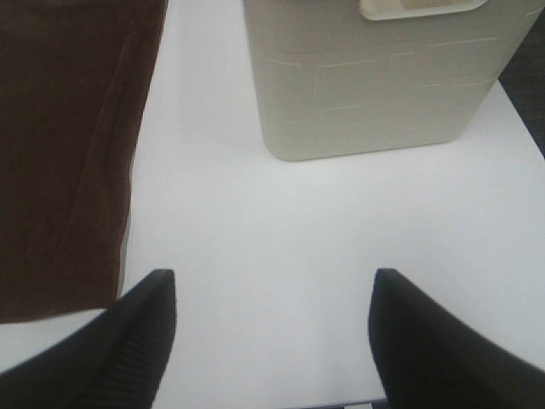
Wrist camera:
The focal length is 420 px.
Q1. What's the z-distance of the spot at pixel (274, 43) from the camera?
A1. 31.3 centimeters

Q2. Which of the spot at pixel (90, 95) and the spot at pixel (124, 221) is the camera farther from?
A2. the spot at pixel (90, 95)

Q3. Is the spot at pixel (280, 227) less than 20 centimeters from the camera?
A3. no

Q4. distance from the spot at pixel (124, 221) to the spot at pixel (341, 244)?
A4. 20.9 centimeters

Q5. how far between the spot at pixel (274, 43) and the spot at pixel (122, 261)
A5. 23.7 centimeters

Q6. If I'm looking through this camera, how far away is the spot at pixel (341, 244)?
A6. 40.1 centimeters

